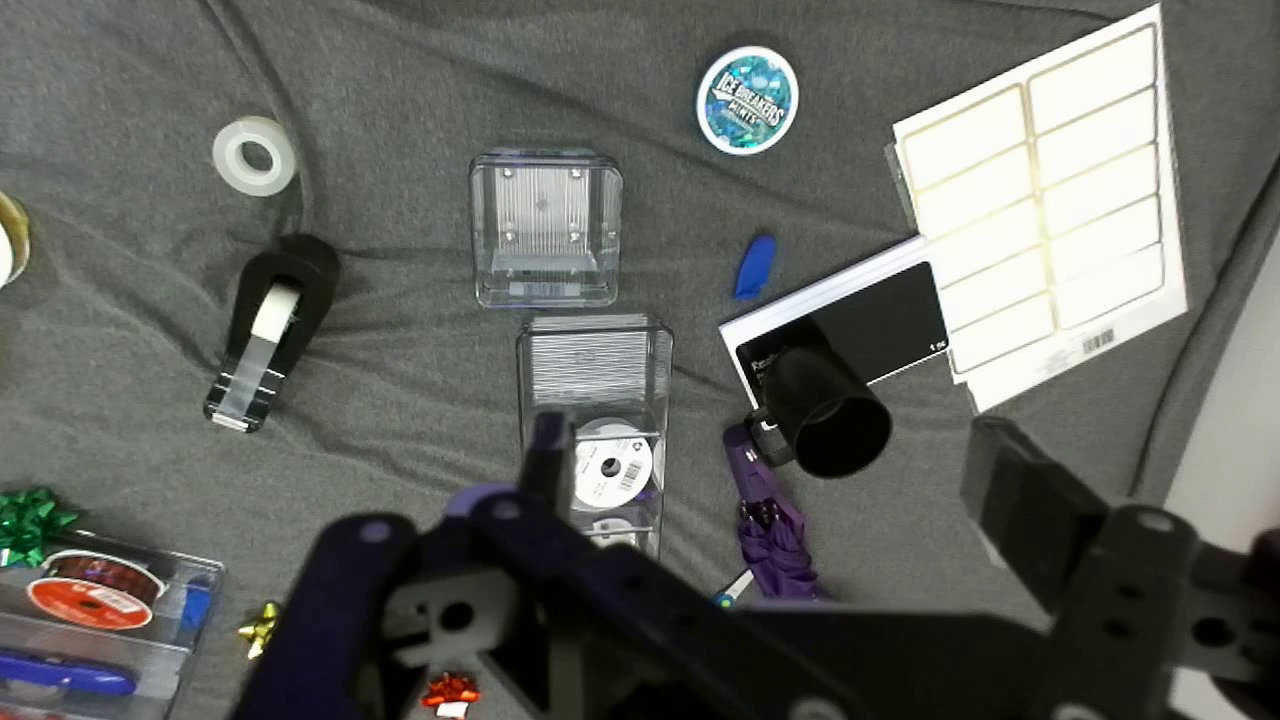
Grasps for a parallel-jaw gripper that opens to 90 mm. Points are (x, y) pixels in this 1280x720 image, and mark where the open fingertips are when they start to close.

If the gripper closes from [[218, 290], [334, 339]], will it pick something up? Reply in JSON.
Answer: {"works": true}

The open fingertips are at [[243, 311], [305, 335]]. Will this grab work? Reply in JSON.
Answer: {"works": false, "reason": "too_narrow"}

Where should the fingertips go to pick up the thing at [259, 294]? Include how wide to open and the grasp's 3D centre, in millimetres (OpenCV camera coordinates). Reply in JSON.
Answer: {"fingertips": [[221, 309], [324, 345]], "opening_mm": 77, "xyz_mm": [-287, -28, 574]}

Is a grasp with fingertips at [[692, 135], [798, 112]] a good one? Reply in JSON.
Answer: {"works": true}

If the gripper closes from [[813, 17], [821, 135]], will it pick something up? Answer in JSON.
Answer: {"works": false, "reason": "misses"}

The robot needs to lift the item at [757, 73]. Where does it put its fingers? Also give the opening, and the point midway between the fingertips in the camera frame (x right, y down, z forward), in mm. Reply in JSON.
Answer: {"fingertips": [[710, 150], [777, 46]], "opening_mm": 90, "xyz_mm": [79, -206, 571]}

